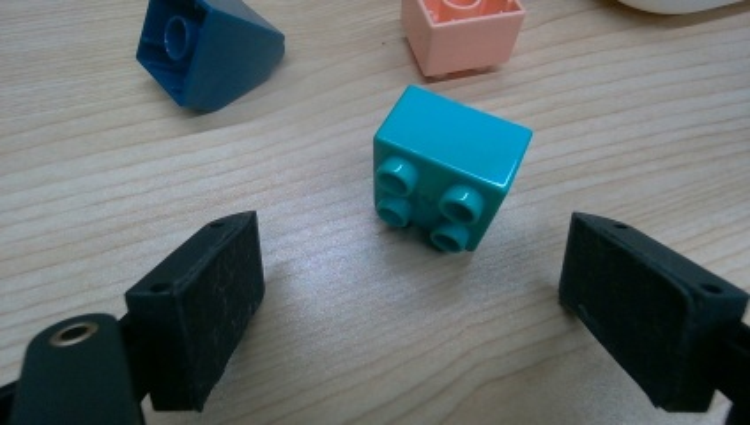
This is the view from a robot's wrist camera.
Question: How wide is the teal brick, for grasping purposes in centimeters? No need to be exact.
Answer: 3

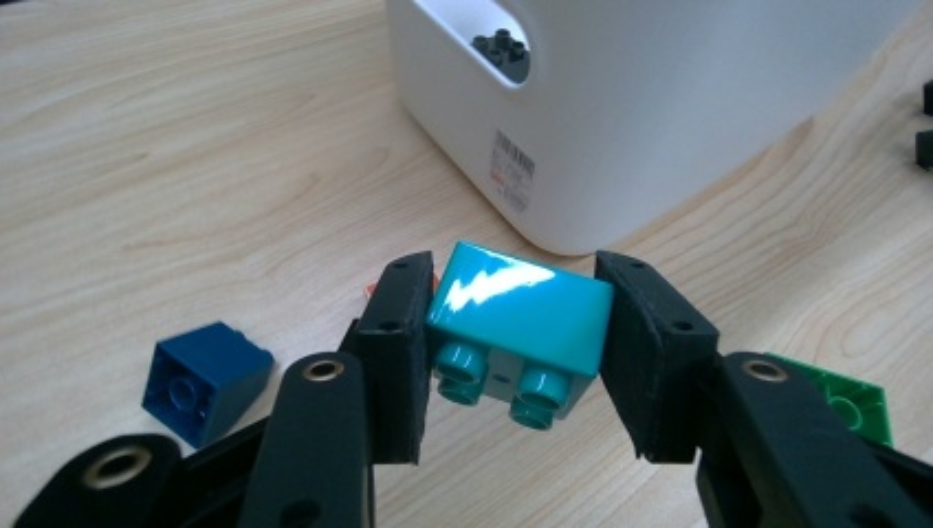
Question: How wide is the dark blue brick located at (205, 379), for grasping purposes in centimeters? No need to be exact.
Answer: 4

